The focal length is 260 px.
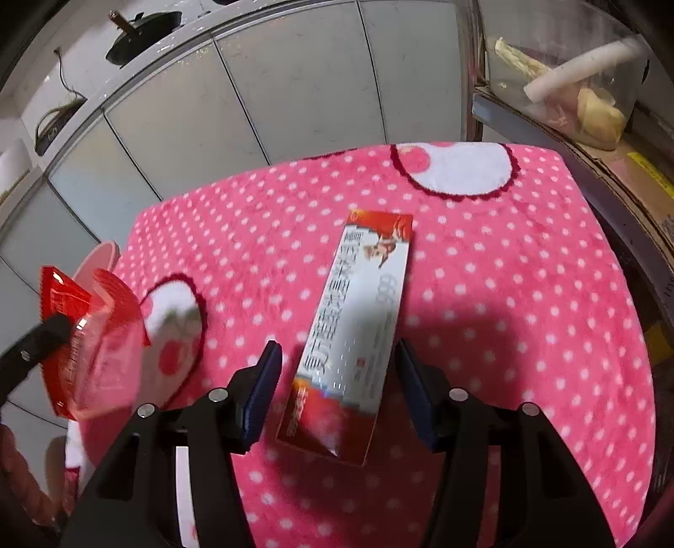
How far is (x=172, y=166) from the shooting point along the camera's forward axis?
0.642 m

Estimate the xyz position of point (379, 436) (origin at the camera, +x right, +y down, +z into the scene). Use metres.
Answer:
(0.020, 0.077, 0.108)

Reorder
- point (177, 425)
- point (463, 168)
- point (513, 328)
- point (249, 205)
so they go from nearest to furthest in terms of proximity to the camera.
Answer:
point (177, 425)
point (513, 328)
point (463, 168)
point (249, 205)

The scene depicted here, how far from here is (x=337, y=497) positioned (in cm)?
9.3

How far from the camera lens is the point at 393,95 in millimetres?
656

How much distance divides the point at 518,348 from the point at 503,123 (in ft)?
0.955

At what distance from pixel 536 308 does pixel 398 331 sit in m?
0.087

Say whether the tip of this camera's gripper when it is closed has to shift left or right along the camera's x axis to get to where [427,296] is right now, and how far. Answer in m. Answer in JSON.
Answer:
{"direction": "right", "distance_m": 0.051}

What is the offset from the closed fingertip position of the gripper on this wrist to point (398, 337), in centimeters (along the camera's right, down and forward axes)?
(3.2, -0.5, 0.5)

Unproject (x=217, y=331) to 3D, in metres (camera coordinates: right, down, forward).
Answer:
(-0.082, 0.036, 0.161)

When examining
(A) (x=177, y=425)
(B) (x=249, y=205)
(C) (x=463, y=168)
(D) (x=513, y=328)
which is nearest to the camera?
(A) (x=177, y=425)

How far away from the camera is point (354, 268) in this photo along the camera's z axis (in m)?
0.134

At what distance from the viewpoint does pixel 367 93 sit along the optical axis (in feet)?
2.097

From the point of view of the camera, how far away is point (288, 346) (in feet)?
0.476

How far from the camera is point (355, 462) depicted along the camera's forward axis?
0.097m

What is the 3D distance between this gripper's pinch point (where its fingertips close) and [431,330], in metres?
0.050

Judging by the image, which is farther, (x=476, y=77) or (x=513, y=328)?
(x=476, y=77)

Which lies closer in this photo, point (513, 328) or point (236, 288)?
point (513, 328)

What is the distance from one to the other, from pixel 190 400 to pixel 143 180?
0.838 meters

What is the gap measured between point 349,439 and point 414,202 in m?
0.162

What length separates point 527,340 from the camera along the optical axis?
0.113m

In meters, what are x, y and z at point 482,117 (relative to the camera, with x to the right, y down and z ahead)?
(0.207, -0.229, 0.277)

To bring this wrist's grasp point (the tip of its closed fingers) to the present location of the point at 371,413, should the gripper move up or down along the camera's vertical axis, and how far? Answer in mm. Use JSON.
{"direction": "down", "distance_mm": 23}

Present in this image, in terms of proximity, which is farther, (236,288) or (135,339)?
(236,288)

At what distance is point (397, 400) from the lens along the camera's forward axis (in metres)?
0.116

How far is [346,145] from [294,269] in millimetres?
737

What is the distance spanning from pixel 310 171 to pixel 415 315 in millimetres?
159
